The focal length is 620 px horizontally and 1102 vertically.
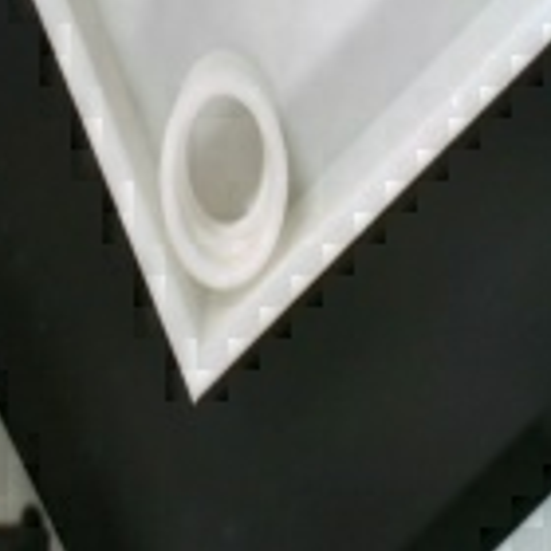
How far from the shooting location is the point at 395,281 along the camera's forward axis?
19.2cm

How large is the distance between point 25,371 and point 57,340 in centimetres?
1.1

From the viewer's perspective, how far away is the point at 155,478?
0.656ft

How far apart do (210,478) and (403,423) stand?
0.063 m

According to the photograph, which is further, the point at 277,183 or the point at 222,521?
the point at 222,521

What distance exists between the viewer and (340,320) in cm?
19.4

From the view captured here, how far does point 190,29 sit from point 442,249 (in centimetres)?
8.5

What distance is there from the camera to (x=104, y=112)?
161mm

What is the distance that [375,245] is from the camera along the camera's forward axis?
0.190m

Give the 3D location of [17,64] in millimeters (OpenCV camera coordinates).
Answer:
(-73, -34, 175)

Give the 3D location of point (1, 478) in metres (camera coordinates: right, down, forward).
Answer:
(-0.081, 0.034, 0.185)

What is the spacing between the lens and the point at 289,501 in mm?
204

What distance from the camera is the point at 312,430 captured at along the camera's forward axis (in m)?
0.200

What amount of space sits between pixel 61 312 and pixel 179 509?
2.03 inches

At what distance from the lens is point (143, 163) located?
17.1 centimetres

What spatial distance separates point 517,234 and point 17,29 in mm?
151

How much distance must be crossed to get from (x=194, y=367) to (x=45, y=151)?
0.189 feet

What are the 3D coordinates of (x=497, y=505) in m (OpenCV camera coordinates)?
(0.073, 0.042, 0.208)

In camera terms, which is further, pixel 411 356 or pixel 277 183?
pixel 411 356

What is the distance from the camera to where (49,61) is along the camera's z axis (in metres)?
0.175

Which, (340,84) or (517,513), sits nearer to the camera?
(340,84)
